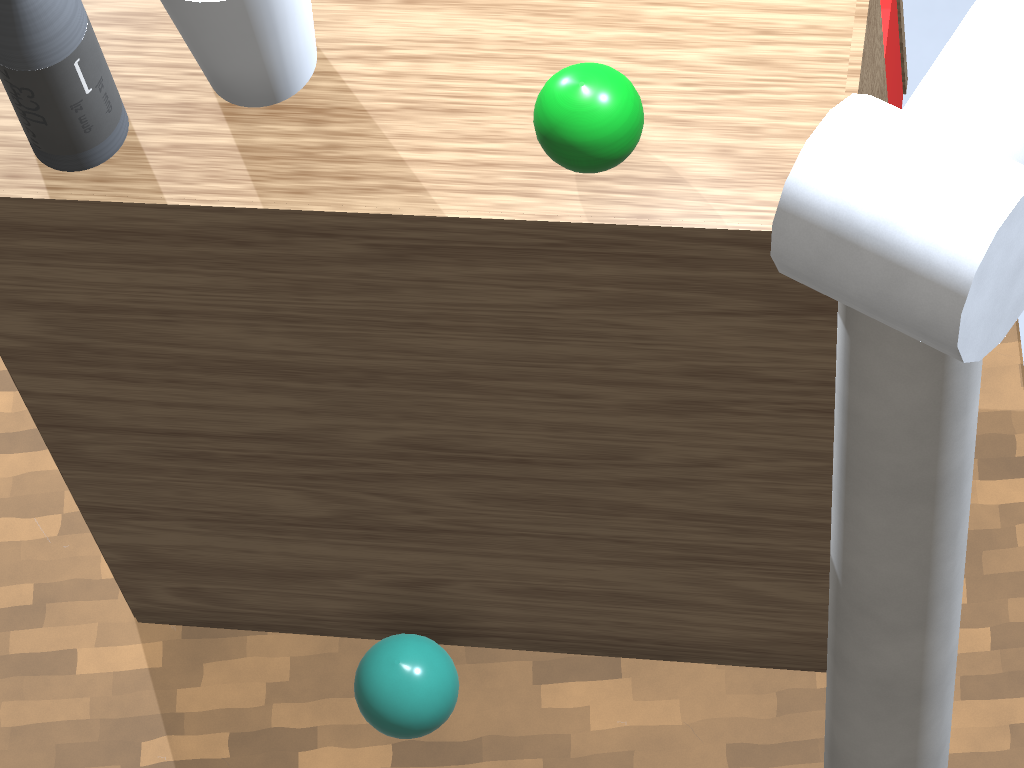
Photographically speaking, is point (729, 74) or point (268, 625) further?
point (268, 625)

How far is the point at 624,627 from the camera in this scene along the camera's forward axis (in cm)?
200.7

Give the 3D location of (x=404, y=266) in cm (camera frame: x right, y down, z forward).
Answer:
(-5.7, -6.2, 169.2)

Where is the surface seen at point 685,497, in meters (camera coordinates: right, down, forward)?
(0.101, 0.066, 1.855)

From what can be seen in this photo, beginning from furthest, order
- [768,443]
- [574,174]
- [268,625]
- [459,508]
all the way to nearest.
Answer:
[268,625], [459,508], [768,443], [574,174]

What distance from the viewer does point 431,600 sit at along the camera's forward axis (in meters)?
2.017

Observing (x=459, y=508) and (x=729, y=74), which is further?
(x=459, y=508)

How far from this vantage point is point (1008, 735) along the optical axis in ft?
6.480

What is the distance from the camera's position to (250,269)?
171.8 cm

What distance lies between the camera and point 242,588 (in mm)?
2044

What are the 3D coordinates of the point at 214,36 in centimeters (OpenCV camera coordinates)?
(-15.3, -17.9, 163.9)

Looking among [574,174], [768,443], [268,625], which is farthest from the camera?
[268,625]

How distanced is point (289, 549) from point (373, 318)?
0.953ft

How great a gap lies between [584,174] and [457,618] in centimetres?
46.9

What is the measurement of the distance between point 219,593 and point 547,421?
0.345 metres

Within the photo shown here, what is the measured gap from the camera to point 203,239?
1700 mm

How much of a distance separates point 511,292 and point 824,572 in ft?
1.062

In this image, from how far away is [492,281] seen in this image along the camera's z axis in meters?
1.691

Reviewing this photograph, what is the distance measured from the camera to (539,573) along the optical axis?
1.963 meters

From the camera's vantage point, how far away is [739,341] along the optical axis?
67.05 inches

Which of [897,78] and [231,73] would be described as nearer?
[231,73]

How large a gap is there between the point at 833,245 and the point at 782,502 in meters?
0.497

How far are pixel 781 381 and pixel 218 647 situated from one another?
0.525 m
